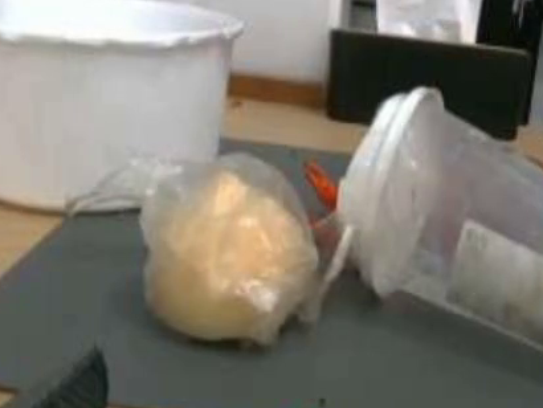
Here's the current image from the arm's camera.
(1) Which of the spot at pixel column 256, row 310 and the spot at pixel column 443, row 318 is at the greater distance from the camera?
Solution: the spot at pixel column 443, row 318
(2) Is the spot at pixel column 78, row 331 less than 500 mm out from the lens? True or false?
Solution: true
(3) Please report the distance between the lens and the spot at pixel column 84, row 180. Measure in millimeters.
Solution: roughly 438 mm
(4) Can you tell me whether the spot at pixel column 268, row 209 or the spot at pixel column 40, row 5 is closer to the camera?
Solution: the spot at pixel column 268, row 209
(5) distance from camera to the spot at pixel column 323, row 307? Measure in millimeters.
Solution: roughly 352 mm
